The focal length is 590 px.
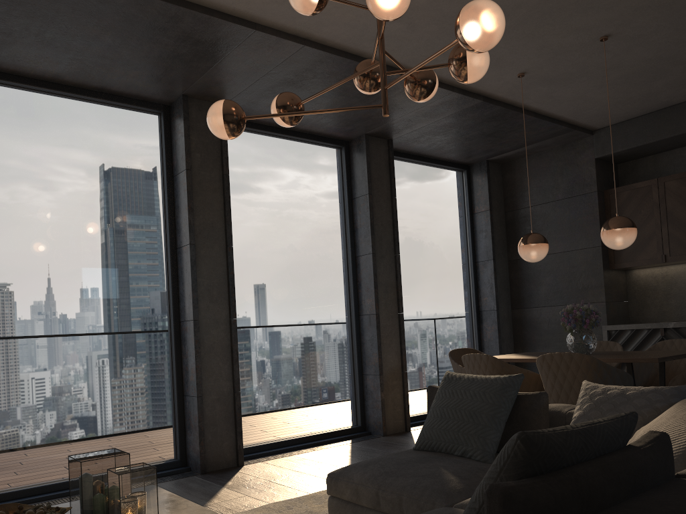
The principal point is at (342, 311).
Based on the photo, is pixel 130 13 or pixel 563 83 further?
pixel 563 83

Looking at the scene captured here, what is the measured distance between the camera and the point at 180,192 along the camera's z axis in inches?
188

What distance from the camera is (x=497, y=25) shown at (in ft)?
7.25

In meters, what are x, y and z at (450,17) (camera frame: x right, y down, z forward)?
(0.70, -1.92, 3.87)

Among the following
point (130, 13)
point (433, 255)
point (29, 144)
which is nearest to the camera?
point (130, 13)

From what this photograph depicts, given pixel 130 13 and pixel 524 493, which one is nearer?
pixel 524 493

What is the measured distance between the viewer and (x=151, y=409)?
469 centimetres

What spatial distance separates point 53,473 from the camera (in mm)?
4220

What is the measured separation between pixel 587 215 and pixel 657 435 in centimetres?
526

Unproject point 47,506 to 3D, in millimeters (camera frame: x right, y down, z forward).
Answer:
(-1261, 834, 2527)

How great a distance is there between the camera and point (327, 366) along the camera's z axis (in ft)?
19.0

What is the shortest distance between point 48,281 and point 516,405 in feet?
11.0

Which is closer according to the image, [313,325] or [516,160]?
[313,325]

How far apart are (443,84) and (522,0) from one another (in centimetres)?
122

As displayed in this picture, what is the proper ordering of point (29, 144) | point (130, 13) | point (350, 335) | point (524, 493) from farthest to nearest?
point (350, 335), point (29, 144), point (130, 13), point (524, 493)

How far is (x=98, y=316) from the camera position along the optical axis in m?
4.48

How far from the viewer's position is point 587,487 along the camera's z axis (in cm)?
136

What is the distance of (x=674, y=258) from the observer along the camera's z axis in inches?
232

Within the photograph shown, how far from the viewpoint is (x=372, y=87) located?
3357 millimetres

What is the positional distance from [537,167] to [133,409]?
515 cm

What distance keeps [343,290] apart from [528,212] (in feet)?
8.60

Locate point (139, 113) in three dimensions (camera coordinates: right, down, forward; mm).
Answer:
(-1649, -1600, 4782)

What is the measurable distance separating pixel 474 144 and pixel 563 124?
92cm
